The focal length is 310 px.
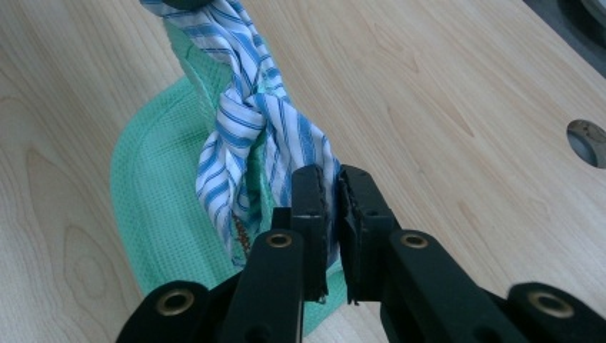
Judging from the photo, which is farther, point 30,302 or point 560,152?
point 560,152

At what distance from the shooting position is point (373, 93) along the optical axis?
249 millimetres

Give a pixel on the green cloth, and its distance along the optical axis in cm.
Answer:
[153,186], 18.9 cm

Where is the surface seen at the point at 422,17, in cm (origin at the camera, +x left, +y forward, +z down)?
(-11.6, 29.6, -14.8)

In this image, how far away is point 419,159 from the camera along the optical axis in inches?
9.15

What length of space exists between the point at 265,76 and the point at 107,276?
141 millimetres

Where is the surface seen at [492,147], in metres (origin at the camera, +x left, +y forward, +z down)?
(-0.154, 0.249, -0.020)

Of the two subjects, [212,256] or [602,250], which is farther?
[602,250]

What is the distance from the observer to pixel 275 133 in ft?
0.318

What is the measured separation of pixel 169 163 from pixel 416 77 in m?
0.208

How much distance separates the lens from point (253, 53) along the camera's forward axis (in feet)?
0.352

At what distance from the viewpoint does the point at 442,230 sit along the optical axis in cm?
21.3

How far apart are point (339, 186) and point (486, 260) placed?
17.3 centimetres

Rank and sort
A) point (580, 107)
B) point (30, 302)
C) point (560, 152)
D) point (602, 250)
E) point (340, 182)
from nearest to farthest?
point (340, 182), point (30, 302), point (602, 250), point (560, 152), point (580, 107)

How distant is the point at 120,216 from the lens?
0.179 metres

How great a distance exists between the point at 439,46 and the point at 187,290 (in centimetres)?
30.3

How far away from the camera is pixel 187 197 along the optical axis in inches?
7.42

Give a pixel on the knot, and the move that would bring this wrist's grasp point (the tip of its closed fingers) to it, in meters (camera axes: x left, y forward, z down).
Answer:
[246, 113], offset (0.026, -0.014, -0.027)

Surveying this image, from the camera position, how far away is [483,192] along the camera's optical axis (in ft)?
0.757
